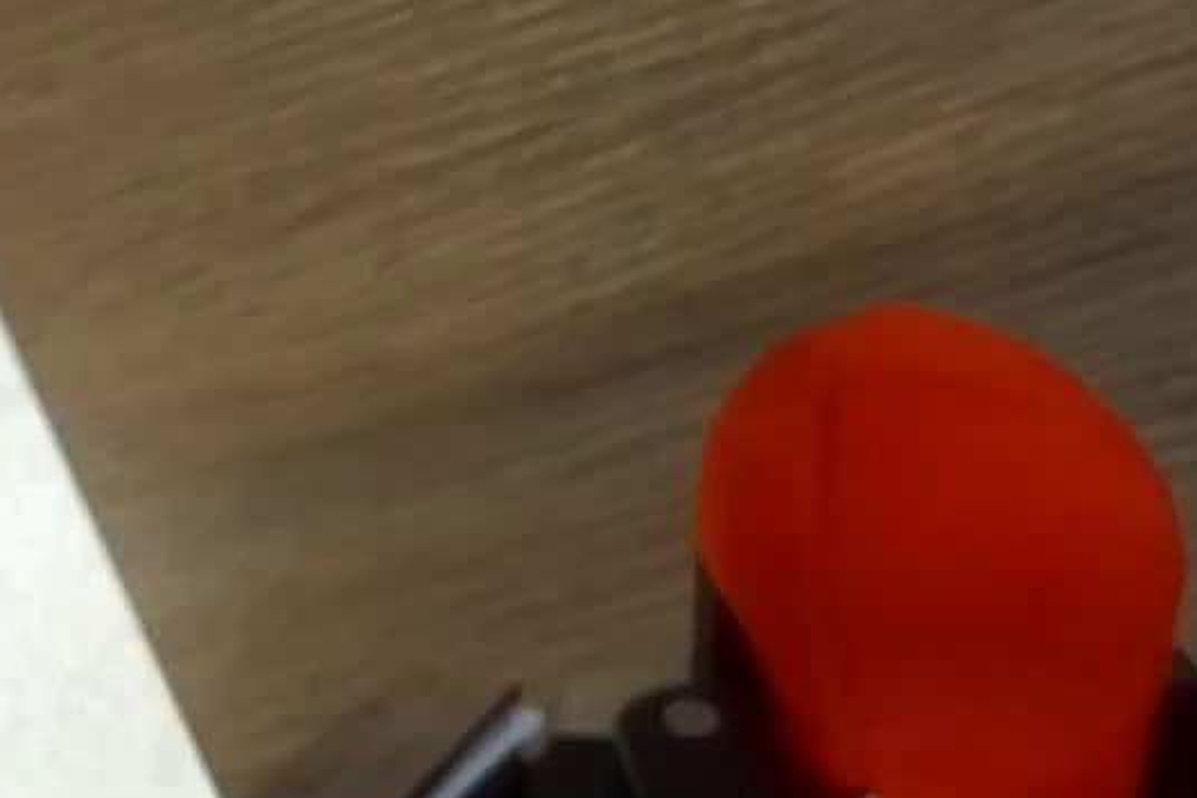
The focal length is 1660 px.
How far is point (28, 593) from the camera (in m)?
0.948
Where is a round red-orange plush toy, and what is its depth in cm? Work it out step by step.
Position in the image: (942, 559)
Edge pixels: (769, 687), (1172, 510)
Size in pixels = sqrt((1172 - 769)^2 + (687 - 510)^2) = 440 px
Actual size ≈ 3.7 cm
Depth = focal length * actual size / size in pixels = 1660 * 3.7 / 440 = 14.0 cm
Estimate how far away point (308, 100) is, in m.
0.205
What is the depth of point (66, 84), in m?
0.209
